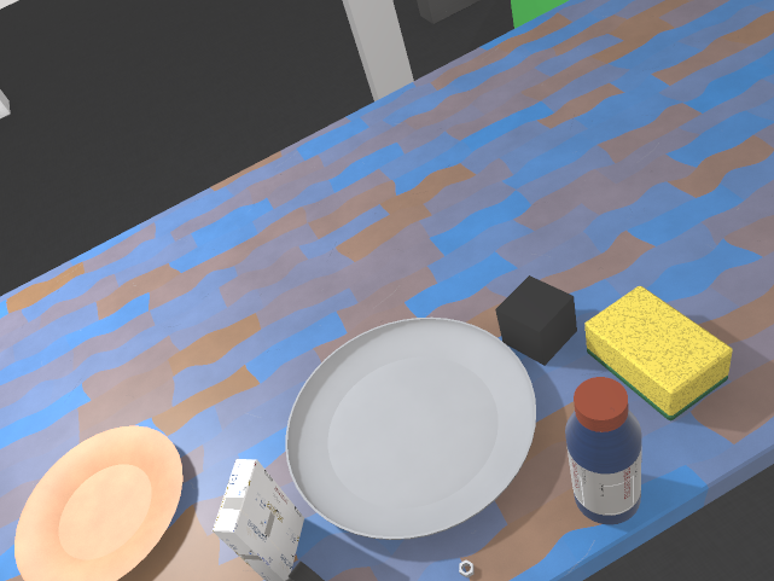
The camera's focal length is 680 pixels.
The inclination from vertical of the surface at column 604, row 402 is 90 deg.
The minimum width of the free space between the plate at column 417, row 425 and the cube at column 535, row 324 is 0.3 inches.
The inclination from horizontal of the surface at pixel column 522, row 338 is 90 deg.
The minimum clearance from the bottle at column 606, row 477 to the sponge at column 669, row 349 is 2.1 inches.
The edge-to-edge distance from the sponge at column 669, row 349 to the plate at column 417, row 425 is 2.2 inches.
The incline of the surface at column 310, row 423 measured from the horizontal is 22 deg.
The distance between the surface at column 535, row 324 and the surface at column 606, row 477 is 6.1 inches.
